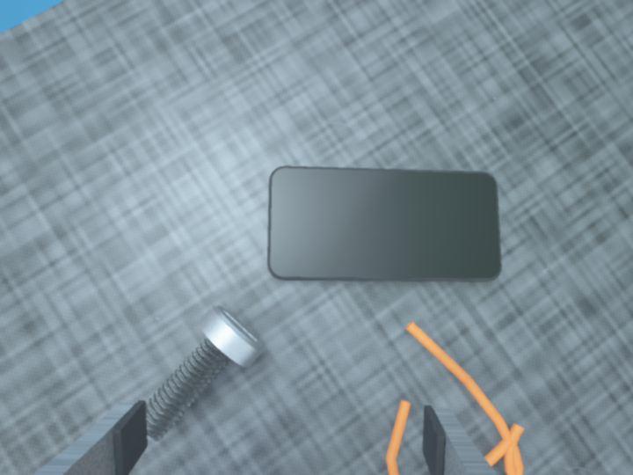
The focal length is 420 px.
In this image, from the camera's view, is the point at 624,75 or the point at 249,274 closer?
the point at 249,274

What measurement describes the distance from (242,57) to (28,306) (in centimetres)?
20.2

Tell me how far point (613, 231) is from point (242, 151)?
0.25 meters

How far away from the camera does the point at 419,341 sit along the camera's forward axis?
256 mm

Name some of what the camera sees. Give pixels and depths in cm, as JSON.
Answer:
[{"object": "bolt", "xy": [201, 369], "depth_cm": 22.3}, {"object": "phone", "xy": [382, 224], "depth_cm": 25.9}]

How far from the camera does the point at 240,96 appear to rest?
272mm

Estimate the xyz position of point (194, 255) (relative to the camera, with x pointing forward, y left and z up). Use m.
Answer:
(0.256, 0.075, -0.011)

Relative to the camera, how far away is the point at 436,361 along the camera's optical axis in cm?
25.9

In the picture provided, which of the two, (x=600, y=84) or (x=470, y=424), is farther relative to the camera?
(x=600, y=84)

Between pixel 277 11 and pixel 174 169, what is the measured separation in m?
0.13

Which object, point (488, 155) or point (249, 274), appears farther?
point (488, 155)

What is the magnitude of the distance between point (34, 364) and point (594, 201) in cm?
36.7

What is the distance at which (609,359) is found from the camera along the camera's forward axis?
267 mm

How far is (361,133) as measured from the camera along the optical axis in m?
0.28

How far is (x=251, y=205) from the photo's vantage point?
263 mm

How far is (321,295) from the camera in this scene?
0.849ft

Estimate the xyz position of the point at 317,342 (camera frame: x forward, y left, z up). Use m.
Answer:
(0.255, -0.001, -0.064)

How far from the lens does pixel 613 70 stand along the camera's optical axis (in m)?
0.29
